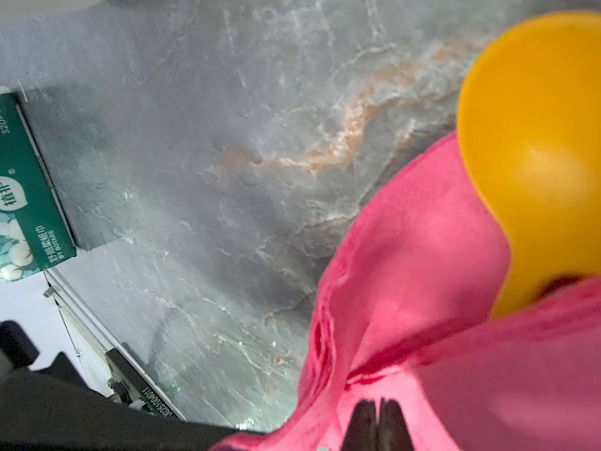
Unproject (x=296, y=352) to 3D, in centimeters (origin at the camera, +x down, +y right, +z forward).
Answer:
(5.0, 0.0, 17.6)

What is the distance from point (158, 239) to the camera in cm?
24.7

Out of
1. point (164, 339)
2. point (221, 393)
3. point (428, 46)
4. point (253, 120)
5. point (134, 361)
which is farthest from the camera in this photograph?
point (134, 361)

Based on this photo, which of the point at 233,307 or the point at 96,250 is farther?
the point at 96,250

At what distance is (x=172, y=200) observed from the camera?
0.212 metres

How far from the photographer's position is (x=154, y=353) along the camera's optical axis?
35.6cm

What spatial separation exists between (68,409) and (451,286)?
0.108m

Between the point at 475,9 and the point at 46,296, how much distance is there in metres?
0.691

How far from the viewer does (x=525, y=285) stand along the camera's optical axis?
0.240ft

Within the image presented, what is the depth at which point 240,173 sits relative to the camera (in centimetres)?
15.5

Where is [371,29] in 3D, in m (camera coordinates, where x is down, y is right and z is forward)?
(-0.043, 0.017, 0.088)

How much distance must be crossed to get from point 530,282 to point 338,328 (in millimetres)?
46

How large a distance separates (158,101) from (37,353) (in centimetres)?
10.0

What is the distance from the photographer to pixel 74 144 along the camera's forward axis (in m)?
0.300

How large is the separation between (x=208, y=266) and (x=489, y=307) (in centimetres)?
15.2

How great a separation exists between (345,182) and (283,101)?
30 millimetres

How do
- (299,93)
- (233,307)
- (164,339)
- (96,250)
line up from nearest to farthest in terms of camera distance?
(299,93), (233,307), (164,339), (96,250)

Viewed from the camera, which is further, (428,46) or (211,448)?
(211,448)

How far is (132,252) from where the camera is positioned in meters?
0.293

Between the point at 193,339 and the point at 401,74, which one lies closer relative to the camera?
the point at 401,74

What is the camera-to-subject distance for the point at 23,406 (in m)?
0.127

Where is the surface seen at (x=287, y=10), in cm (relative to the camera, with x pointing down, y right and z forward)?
(-5.4, -0.3, 10.6)

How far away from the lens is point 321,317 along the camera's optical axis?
0.099 meters
